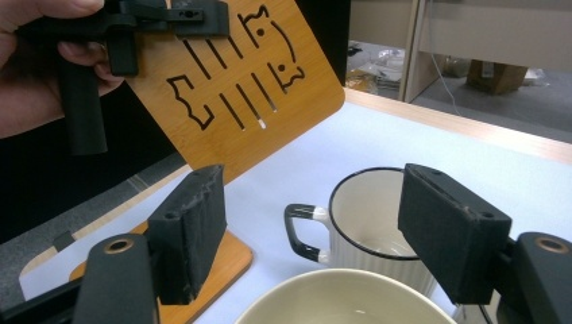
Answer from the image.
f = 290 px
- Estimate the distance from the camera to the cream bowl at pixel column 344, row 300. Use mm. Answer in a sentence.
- The camera's distance to the cream bowl at pixel column 344, row 300 comes out to 163 millimeters.
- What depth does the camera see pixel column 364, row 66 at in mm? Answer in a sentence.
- Seen from the camera, pixel column 364, row 66 lies at a depth of 2099 millimeters.
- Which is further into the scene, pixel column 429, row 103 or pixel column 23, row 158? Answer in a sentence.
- Comparing pixel column 429, row 103 with pixel column 23, row 158, the object at greater depth is pixel column 429, row 103.
